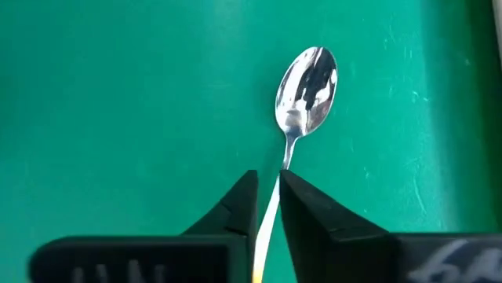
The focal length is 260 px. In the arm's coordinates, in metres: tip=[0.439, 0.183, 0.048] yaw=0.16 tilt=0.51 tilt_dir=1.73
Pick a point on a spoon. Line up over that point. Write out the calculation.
Spoon: pixel (306, 93)
Where the gripper would land: (269, 183)
Error right in the picture ≈ 0.021 m
Error up in the picture ≈ 0.050 m
Picture right, in the arm's axes = (cos(yaw), sin(yaw)) = (cos(0.16), sin(0.16)) = (0.987, 0.159)
Picture up, in the arm's axes = (-sin(yaw), cos(yaw)) = (-0.159, 0.987)
Move = error right × picture right + error up × picture up = 0.021 × (0.987, 0.159) + 0.050 × (-0.159, 0.987) = (0.013, 0.053) m
New position = tip + move = (0.439, 0.183) + (0.013, 0.053) = (0.452, 0.236) m
Length of the move = √(0.013² + 0.053²) = 0.055 m
Lined up already (within 0.02 m)? 0.055 ≥ 0.02, so no
